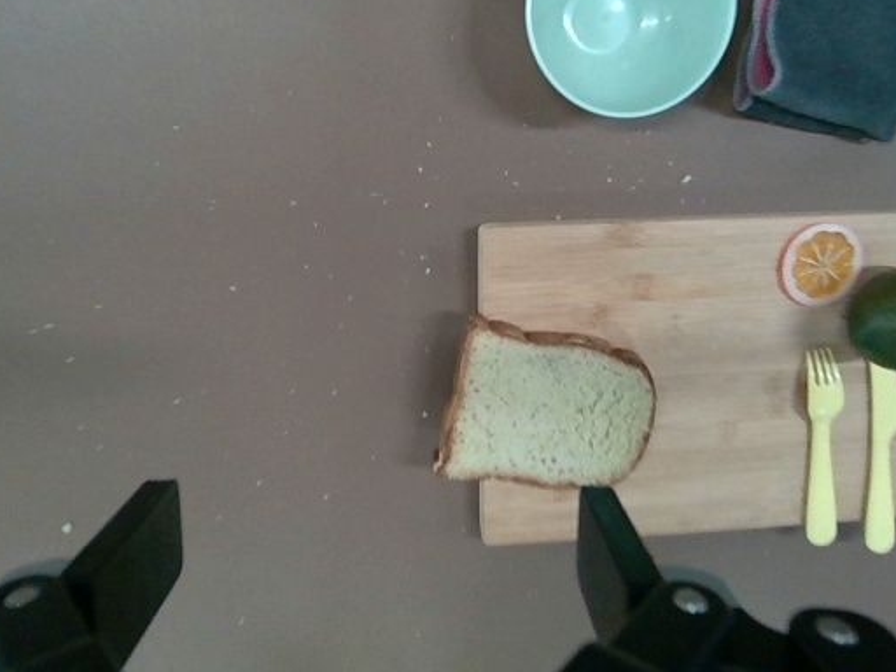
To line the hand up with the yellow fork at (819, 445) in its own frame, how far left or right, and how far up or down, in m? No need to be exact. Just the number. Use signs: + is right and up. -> (+0.30, -0.12)
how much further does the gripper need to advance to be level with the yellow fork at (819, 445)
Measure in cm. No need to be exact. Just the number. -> 31
